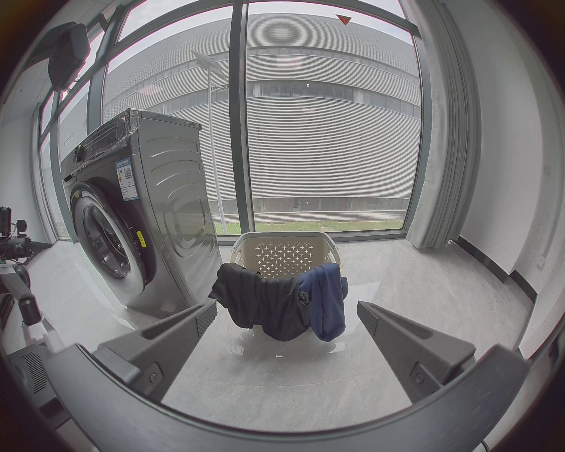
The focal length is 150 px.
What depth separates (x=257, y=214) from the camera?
46.54 inches

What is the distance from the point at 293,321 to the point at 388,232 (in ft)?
4.14

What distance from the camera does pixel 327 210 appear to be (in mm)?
1187

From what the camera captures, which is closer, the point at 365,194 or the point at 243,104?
the point at 243,104

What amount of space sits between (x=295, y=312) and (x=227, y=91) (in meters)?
1.23

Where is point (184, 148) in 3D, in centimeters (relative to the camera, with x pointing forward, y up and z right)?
(47.7, 28.7, -36.4)

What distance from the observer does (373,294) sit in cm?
71.4

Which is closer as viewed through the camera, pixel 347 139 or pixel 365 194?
pixel 347 139

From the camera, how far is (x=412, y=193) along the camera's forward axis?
112.7cm

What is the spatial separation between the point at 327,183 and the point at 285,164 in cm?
33.3

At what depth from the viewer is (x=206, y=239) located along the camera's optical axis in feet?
2.19

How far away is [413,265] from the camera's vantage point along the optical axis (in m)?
0.88

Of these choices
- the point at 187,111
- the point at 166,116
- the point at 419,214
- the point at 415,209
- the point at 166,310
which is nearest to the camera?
the point at 166,116

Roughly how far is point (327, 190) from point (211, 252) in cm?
89.0

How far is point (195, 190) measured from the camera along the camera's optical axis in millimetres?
577

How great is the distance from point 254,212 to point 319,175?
558mm

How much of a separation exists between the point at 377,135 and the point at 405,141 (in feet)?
0.95

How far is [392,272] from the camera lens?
85.1cm

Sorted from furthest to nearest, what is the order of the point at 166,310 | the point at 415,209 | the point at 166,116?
1. the point at 415,209
2. the point at 166,310
3. the point at 166,116

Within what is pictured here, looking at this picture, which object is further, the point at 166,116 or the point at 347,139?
the point at 347,139

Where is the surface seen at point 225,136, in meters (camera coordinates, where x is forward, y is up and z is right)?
(0.888, 0.584, -0.369)

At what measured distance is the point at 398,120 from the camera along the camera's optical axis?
869 millimetres

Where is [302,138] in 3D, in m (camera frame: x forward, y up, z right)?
(0.951, 0.587, 0.139)
